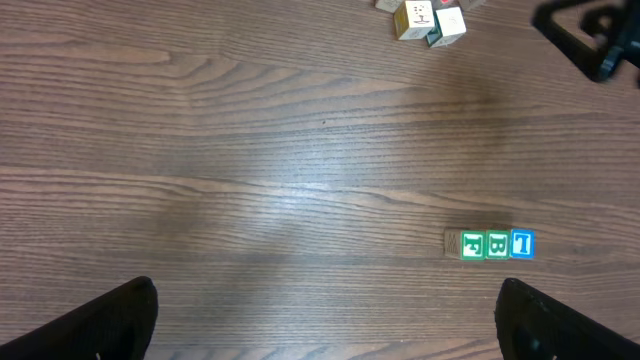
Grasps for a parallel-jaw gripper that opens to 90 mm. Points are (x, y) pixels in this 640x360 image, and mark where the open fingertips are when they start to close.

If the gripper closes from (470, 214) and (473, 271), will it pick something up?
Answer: Yes

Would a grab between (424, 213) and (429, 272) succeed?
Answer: No

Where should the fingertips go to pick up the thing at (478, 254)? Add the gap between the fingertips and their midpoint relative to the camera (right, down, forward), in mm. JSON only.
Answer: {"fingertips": [[480, 219], [482, 264]], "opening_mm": 50, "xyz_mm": [180, 68, 363]}

